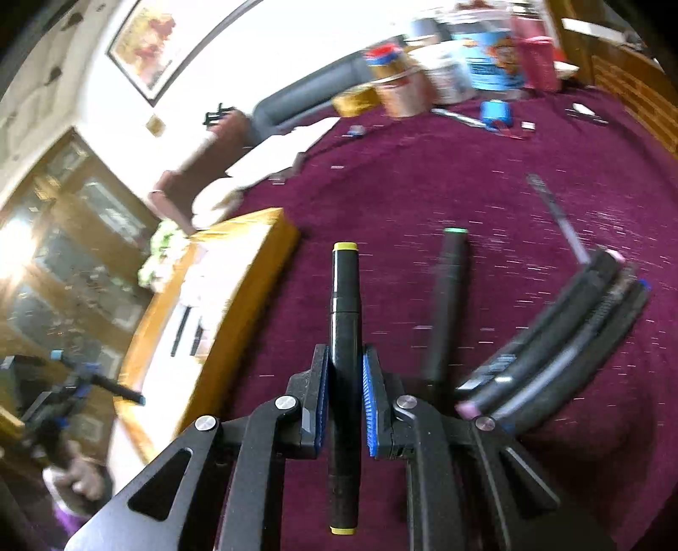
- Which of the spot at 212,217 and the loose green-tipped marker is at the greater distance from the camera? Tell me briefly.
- Looks like the spot at 212,217.
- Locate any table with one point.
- 424,178
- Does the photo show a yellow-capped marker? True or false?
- True.
